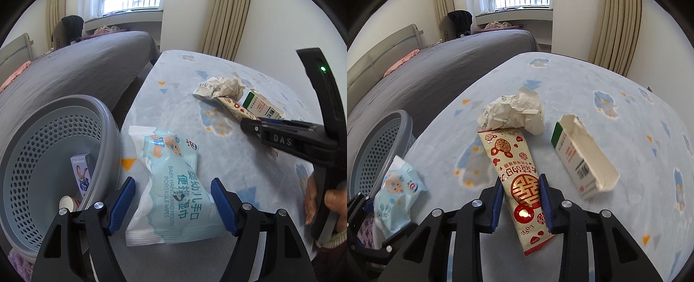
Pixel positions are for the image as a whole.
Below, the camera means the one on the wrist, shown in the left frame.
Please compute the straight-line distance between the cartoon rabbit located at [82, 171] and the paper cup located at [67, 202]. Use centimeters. ~10 cm
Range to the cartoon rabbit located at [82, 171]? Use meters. The camera is 0.25 m from the cartoon rabbit located at [82, 171].
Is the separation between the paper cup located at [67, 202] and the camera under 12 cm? no
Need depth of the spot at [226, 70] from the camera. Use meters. Estimated at 0.35 m.
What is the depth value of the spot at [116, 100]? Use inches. It's about 23 in away.
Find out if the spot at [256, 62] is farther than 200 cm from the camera no
